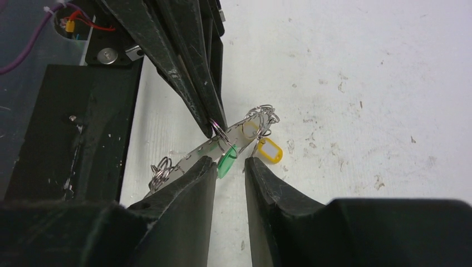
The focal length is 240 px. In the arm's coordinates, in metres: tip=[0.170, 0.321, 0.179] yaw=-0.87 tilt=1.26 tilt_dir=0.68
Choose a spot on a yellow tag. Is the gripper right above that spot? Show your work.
Yellow tag: pixel (269, 149)
Where the gripper would land: (221, 198)
Gap right in the picture ≈ 0.065 m
Gap up in the picture ≈ 0.064 m
Picture right, in the arm's axes = (cos(yaw), sin(yaw)) = (cos(-0.87), sin(-0.87)) = (0.645, -0.764)
Picture up, in the arm's axes = (-sin(yaw), cos(yaw)) = (0.764, 0.645)
Move = gap right × picture right + gap up × picture up = 0.065 × (0.645, -0.764) + 0.064 × (0.764, 0.645) = (0.091, -0.008) m
Target = tip + move = (0.170, 0.321) + (0.091, -0.008) = (0.261, 0.313) m
Distance to move = √(0.091² + (-0.008)²) = 0.091 m
Lined up (within 0.02 m)? 0.091 ≥ 0.02, so no
